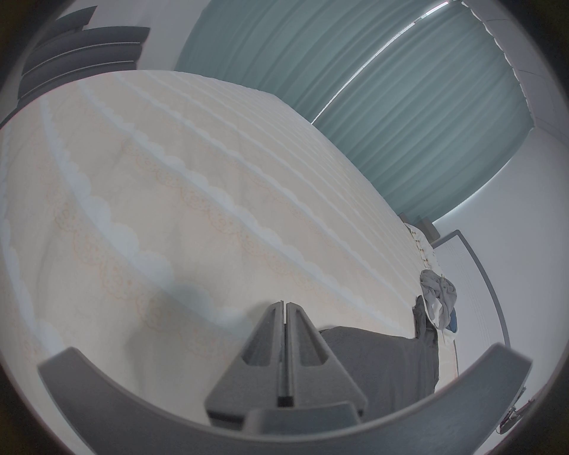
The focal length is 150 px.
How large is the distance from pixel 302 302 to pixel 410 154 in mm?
1642

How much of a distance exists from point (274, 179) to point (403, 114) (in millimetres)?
1498

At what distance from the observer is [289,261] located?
5.60 inches

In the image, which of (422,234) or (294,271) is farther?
(422,234)

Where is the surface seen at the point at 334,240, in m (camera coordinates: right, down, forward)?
(0.074, 0.018, 0.214)

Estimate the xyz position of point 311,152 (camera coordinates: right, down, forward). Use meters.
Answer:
(0.081, -0.216, 0.412)

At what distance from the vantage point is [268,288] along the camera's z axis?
4.50 inches

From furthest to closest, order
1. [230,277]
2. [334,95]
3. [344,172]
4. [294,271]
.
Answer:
[334,95] → [344,172] → [294,271] → [230,277]

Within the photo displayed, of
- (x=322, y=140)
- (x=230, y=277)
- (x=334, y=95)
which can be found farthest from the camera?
(x=334, y=95)

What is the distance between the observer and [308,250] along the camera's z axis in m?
0.167

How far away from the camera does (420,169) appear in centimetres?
110.8

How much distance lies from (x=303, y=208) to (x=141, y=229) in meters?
0.181

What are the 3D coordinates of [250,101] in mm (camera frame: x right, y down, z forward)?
(-104, -399, 396)

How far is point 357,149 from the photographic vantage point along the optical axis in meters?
1.186

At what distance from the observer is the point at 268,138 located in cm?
27.9

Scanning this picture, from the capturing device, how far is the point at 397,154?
1103mm

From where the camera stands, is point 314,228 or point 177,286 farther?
point 314,228

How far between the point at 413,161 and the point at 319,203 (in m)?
1.534

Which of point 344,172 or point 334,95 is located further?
point 334,95

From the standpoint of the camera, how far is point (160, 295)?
0.223ft

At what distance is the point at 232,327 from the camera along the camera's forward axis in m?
0.083

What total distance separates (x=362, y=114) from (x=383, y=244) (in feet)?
4.024

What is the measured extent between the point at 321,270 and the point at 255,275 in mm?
80
